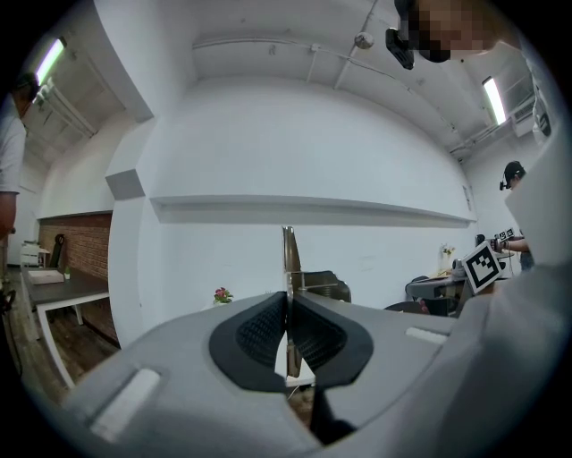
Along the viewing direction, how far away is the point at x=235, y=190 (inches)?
31.5 inches
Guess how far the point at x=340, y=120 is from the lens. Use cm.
107.7 centimeters
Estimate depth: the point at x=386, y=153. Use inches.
43.2 inches
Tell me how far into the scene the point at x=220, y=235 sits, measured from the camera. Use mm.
889 millimeters
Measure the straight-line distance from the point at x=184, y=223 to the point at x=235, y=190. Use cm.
48.1 centimeters
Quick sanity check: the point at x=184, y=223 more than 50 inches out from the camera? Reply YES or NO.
NO
